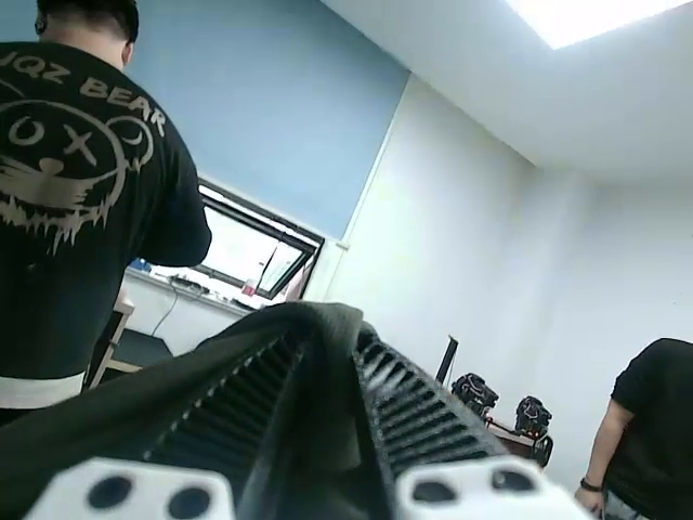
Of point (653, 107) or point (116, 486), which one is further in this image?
point (653, 107)

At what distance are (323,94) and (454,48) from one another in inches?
28.08

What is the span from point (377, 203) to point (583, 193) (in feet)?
4.631

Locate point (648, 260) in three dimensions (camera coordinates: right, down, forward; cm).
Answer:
(166.1, 0.1, 280.6)

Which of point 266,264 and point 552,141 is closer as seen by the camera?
point 266,264

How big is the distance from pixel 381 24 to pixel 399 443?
108.81 inches

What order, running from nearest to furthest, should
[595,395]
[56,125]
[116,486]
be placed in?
[116,486]
[56,125]
[595,395]

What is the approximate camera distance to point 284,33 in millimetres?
2450

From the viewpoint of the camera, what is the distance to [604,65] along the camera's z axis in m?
2.246

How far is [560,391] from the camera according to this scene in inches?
113.40

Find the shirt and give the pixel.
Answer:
(314, 324)

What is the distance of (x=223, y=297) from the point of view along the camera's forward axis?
230.2cm

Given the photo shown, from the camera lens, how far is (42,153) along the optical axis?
2.078 ft

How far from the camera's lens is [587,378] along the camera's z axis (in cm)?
279.6

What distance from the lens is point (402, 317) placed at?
2953 mm

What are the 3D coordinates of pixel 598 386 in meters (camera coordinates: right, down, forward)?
(1.341, 0.701, 2.735)

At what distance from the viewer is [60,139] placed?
641 millimetres

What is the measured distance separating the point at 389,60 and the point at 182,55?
1.127 meters
